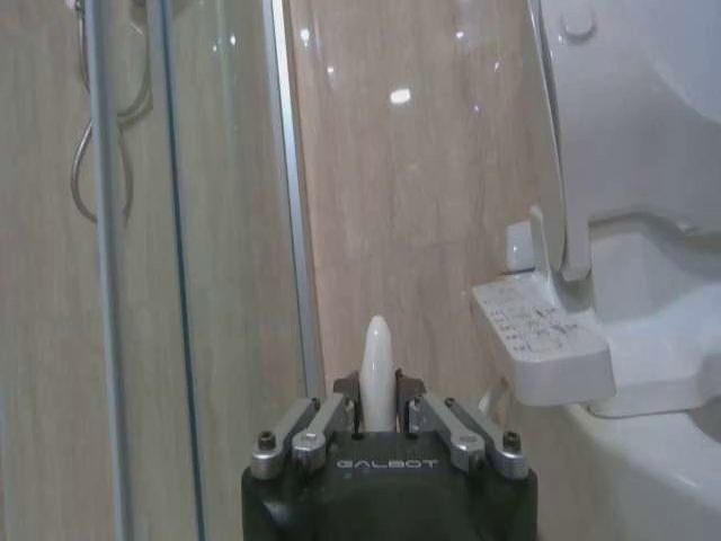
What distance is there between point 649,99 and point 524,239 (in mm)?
248

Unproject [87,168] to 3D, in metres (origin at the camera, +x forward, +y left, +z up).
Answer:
(0.920, 0.698, 0.201)

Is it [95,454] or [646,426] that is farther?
[95,454]

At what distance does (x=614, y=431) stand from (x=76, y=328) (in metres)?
1.10

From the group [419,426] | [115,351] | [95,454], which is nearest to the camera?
[419,426]

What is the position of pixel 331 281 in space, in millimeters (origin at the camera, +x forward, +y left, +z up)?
(803, 69, -11)

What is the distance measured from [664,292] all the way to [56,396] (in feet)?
3.97

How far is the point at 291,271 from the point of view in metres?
0.83

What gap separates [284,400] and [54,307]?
638 millimetres

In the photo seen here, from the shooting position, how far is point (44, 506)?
908mm

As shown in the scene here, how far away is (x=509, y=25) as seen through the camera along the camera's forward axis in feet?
2.51

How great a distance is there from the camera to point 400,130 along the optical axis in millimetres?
798

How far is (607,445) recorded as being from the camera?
1.054 ft

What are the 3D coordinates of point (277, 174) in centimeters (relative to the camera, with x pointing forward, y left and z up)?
(84.9, 19.9, 17.5)

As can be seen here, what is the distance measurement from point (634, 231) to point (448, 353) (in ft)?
1.32

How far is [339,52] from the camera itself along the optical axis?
846mm

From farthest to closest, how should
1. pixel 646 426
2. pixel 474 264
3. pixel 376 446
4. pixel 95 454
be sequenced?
pixel 95 454, pixel 474 264, pixel 646 426, pixel 376 446

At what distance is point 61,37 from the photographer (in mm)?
965

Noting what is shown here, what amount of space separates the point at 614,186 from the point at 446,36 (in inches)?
20.85

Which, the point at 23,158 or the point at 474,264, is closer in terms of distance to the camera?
the point at 474,264

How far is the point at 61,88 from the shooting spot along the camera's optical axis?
37.62 inches

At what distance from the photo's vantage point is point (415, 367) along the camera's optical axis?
0.75 meters

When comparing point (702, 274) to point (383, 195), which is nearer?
point (702, 274)
